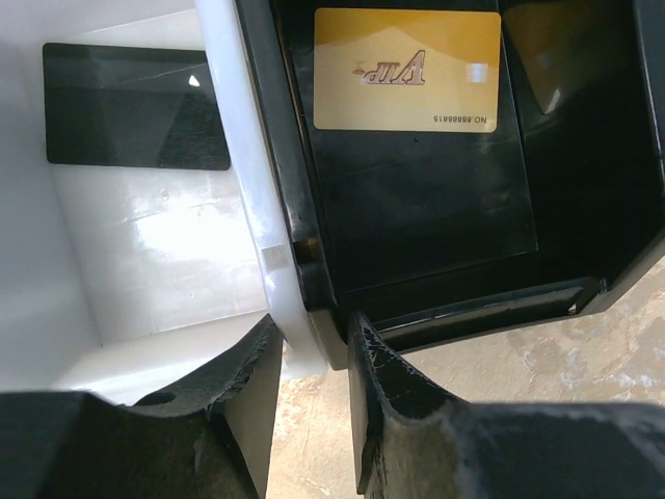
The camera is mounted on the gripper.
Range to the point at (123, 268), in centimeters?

20.5 centimeters

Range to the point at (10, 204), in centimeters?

18.4 centimeters

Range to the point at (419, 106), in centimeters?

18.8 centimeters

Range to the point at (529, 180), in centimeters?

19.2 centimeters

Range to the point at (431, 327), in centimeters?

15.4 centimeters

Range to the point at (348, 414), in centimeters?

20.6 centimeters

